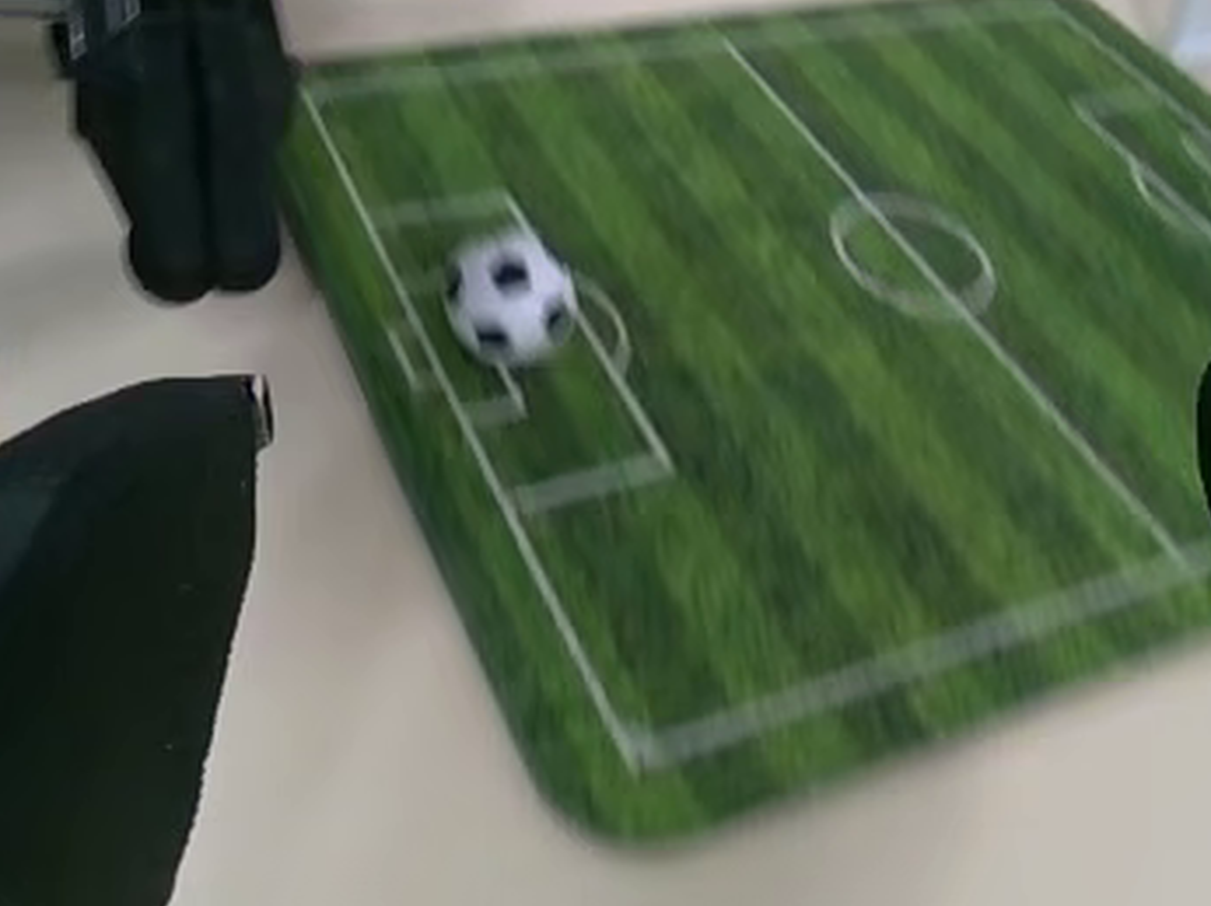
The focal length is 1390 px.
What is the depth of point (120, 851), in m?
0.076
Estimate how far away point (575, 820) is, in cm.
18.4
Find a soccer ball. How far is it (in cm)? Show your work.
Position in the image: (512, 302)
Endpoints: (511, 232), (511, 365)
Size in the image = 365 - 232 = 133 px
Physical size ≈ 2.4 cm
Depth = focal length × physical size / size in the image = 1390 × 2.4 / 133 = 25.1 cm
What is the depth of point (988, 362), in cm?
26.8
